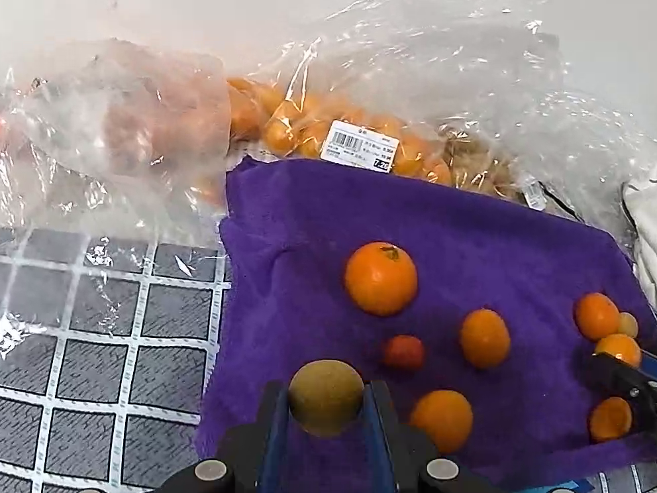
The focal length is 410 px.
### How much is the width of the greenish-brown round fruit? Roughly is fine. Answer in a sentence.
The real width of the greenish-brown round fruit is roughly 2 cm.

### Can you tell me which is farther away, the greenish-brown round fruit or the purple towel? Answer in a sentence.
Of the greenish-brown round fruit and the purple towel, the one sitting further away is the purple towel.

